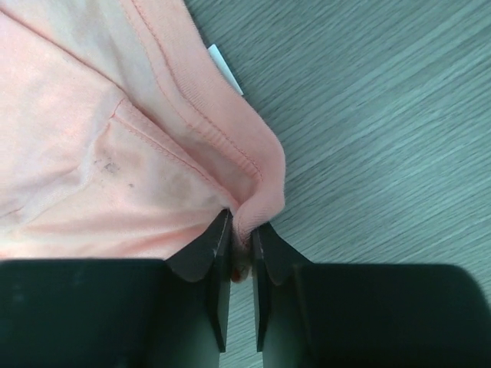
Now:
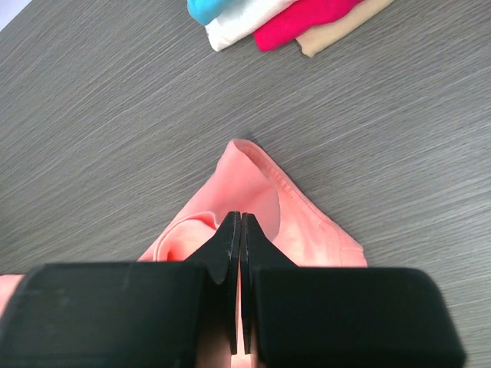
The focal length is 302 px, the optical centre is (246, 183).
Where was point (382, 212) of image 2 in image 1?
[352, 87]
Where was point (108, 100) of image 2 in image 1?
out of view
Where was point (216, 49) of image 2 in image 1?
out of view
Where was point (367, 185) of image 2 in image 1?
[318, 41]
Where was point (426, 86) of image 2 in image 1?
out of view
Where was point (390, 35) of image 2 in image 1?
out of view
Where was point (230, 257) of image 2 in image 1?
on the gripper
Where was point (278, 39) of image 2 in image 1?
out of view
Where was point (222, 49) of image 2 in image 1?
out of view
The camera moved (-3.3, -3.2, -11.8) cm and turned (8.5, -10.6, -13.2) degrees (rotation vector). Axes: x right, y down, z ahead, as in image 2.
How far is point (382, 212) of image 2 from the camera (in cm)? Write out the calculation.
In image 1: (352, 87)
Lens distortion: small
Corrected for the turn = (352, 87) rotated by (-8.5, 10.6, 13.2) degrees = (431, 162)
Disparity in y = 162 - 212 = -50 px
Pixels from centre = 162 - 183 = -21 px
Depth = (focal length * move down - pixels from centre * move ahead) / disparity = (302 * (-3.2) - (-21) * (-11.8)) / (-50) = (-966.4 - 247.8) / (-50) = -1214.2 / (-50) = 24.3 cm
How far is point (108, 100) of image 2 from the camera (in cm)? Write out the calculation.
In image 1: out of view, so can't triangulate
Depth by eye ≈ 34.4 cm
